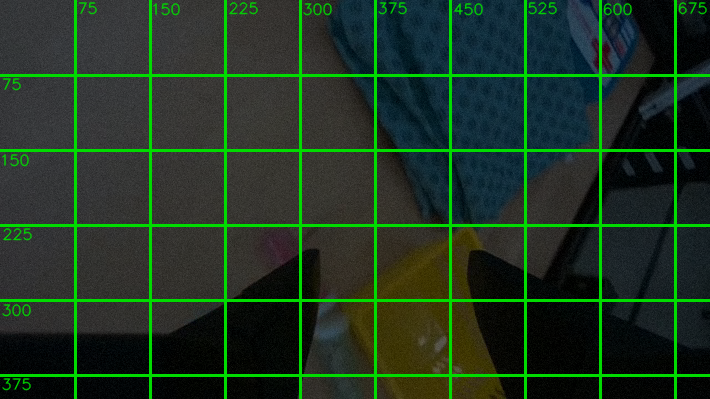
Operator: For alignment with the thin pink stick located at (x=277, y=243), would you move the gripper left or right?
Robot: Left.
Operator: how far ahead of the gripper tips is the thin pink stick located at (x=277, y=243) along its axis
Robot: Roughly 14.0 centimetres.
